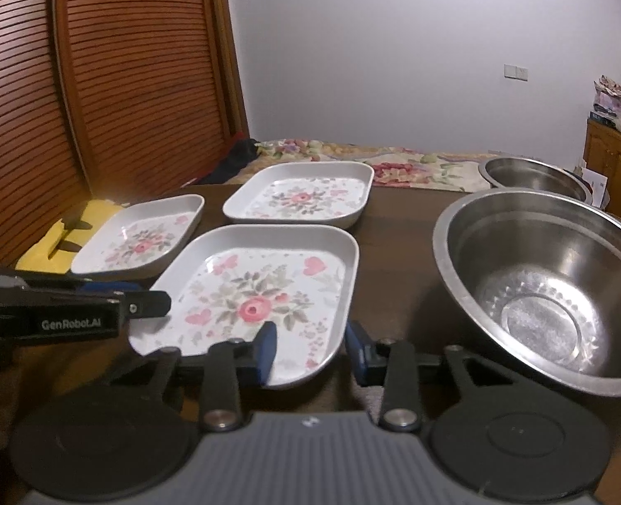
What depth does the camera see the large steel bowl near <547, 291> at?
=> The camera sees the large steel bowl near <547, 291> at a depth of 6.9 in.
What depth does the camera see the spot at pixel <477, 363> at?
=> The camera sees the spot at pixel <477, 363> at a depth of 3.0 in.
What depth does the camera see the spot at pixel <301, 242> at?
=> The camera sees the spot at pixel <301, 242> at a depth of 8.6 in.
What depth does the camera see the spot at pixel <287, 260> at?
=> The camera sees the spot at pixel <287, 260> at a depth of 8.4 in.
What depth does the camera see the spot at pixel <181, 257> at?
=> The camera sees the spot at pixel <181, 257> at a depth of 8.4 in.
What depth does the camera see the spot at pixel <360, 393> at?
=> The camera sees the spot at pixel <360, 393> at a depth of 5.2 in.
